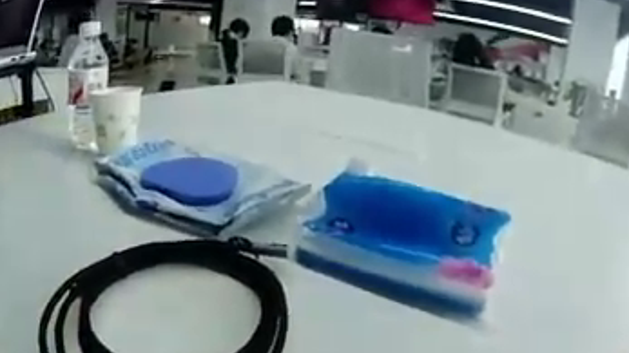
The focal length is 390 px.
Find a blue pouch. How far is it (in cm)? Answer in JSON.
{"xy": [416, 243], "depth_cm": 25.4}
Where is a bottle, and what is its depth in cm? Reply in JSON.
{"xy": [89, 60], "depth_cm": 40.4}
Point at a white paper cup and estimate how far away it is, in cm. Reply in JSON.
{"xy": [116, 102], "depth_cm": 39.6}
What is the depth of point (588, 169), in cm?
72.9
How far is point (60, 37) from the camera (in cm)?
383.9
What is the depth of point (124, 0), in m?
4.124
